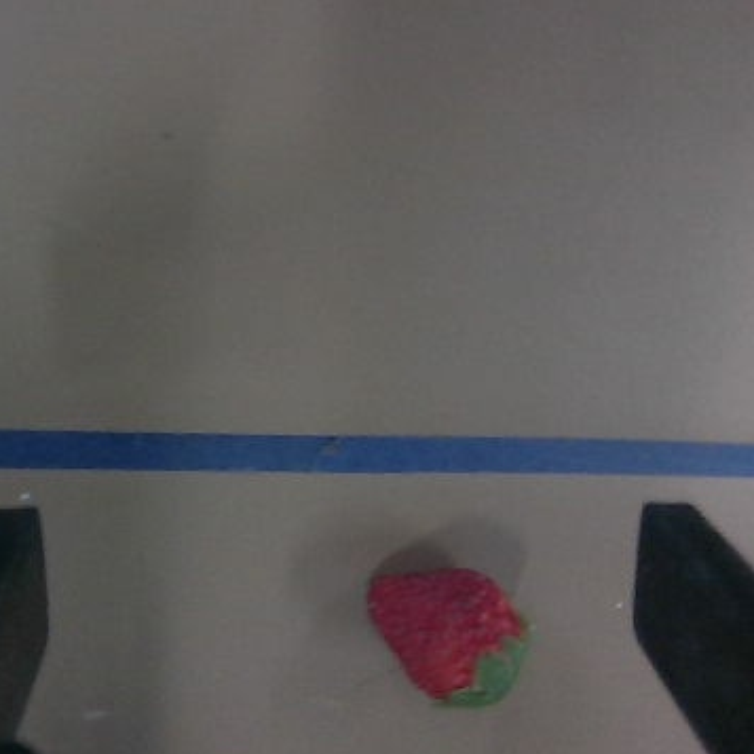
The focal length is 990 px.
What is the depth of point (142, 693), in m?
0.249
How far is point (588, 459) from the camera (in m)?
0.254
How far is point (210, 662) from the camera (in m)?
0.250
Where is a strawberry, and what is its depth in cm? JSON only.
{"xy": [457, 636], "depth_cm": 23.1}
